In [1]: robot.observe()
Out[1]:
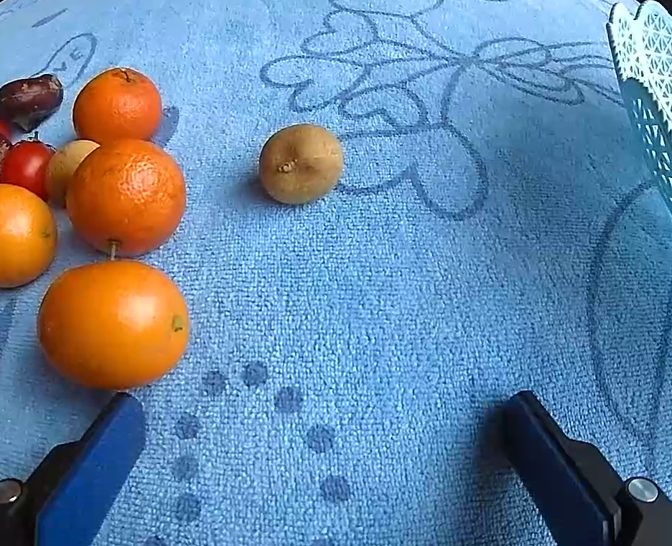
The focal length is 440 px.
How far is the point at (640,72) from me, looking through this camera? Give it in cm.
roughly 15.5cm
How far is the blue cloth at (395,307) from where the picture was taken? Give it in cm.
roughly 12.5cm
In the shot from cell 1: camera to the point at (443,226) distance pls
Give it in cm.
roughly 14.1cm
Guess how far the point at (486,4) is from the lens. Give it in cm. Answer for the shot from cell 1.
roughly 23.9cm
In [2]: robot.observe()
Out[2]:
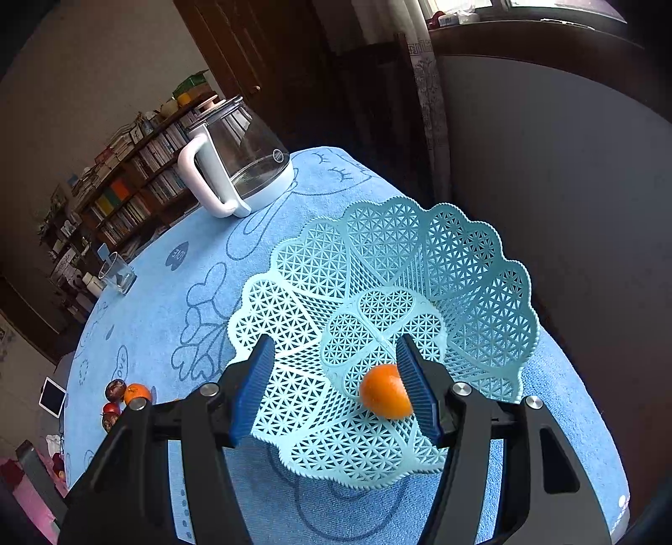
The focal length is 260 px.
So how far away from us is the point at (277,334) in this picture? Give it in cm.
roughly 20.9cm
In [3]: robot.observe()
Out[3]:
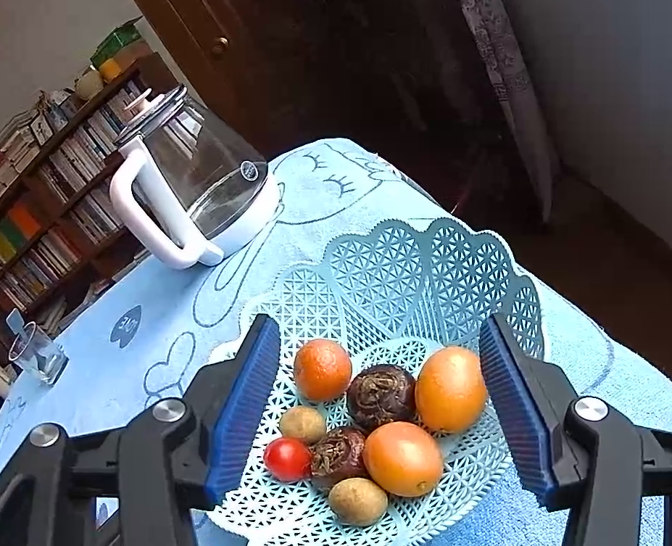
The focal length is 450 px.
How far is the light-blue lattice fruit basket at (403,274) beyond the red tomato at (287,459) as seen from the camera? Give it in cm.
roughly 5.6cm
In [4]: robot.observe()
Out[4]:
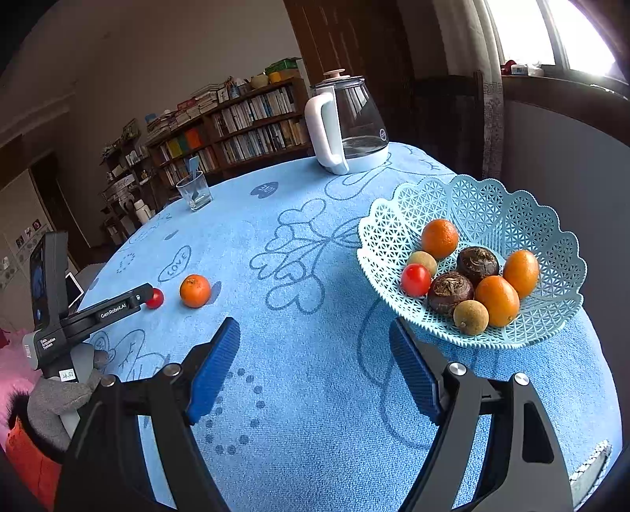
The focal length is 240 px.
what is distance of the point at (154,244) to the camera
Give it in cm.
roughly 43.3cm
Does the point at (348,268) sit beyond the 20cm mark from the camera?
yes
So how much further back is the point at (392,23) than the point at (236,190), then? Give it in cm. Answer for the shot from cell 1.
roughly 6.8cm
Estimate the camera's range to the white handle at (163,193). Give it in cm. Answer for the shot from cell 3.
roughly 44.6cm
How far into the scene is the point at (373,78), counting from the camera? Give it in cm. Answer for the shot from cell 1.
roughly 18.9cm
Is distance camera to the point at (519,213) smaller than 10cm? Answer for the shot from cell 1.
no
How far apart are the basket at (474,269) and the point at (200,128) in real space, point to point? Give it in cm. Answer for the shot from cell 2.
roughly 38.4cm
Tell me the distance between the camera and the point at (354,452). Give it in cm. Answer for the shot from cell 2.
roughly 12.8cm
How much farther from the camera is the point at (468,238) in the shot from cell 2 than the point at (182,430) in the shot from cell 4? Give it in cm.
12.9cm
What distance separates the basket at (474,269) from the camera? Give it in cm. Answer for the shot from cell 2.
roughly 17.4cm
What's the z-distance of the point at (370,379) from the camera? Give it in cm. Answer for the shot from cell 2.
roughly 14.9cm
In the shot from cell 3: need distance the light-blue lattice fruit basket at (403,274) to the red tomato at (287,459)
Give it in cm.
roughly 13.9cm
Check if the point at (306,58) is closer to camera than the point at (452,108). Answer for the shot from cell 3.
no
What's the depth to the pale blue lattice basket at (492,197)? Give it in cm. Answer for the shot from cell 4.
roughly 21.3cm
